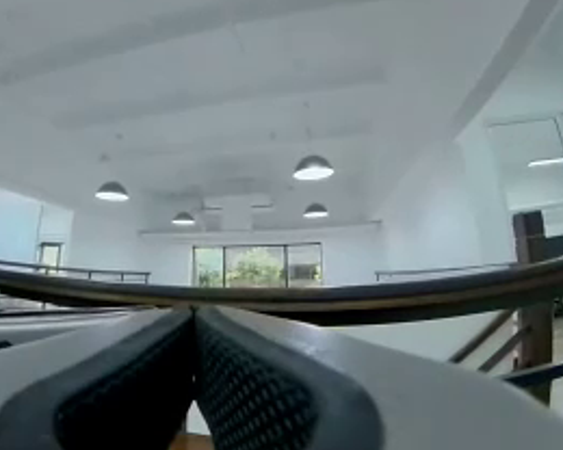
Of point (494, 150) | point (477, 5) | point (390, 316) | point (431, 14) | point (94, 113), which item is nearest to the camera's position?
point (390, 316)

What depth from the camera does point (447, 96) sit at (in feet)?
9.48

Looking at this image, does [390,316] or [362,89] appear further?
[362,89]

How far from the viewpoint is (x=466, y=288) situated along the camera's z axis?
72.3cm

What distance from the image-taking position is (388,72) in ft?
14.76

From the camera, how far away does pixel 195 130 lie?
207.17 inches

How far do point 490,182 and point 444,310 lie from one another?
337.0 cm

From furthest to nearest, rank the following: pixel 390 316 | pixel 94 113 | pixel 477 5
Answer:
pixel 94 113 → pixel 477 5 → pixel 390 316

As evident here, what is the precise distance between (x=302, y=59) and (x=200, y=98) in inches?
65.55

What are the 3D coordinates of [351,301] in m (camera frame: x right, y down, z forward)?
(0.153, 0.166, 0.740)

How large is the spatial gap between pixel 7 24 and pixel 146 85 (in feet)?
7.01

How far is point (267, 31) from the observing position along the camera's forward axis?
3.51 m

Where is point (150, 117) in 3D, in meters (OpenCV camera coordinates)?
(-2.074, -1.691, 4.750)

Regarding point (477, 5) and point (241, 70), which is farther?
point (241, 70)

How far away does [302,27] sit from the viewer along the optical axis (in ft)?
11.48

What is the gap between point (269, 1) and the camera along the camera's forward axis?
3.06 metres

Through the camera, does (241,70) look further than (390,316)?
Yes

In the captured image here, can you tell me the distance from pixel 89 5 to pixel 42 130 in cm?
313.4

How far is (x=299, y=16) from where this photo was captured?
3320 millimetres

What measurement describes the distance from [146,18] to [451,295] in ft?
12.69

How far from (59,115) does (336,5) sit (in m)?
4.78

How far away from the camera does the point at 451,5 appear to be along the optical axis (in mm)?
2270

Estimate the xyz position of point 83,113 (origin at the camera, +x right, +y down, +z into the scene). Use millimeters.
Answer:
(-3319, -1808, 4609)
